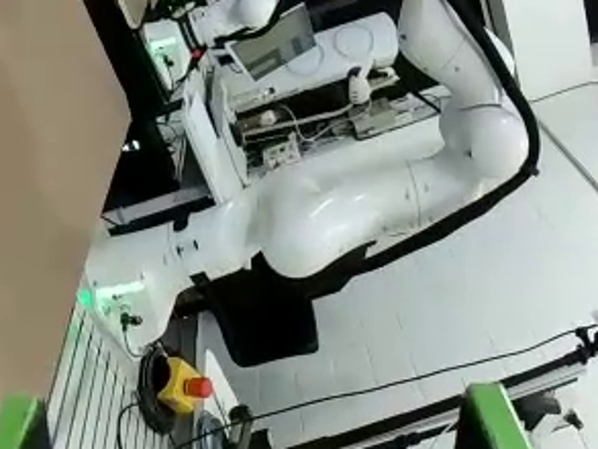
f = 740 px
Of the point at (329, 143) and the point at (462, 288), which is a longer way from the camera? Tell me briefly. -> The point at (329, 143), I'd say.
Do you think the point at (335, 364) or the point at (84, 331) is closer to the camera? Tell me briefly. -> the point at (84, 331)
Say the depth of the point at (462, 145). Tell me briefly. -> The depth is 1.1 metres.
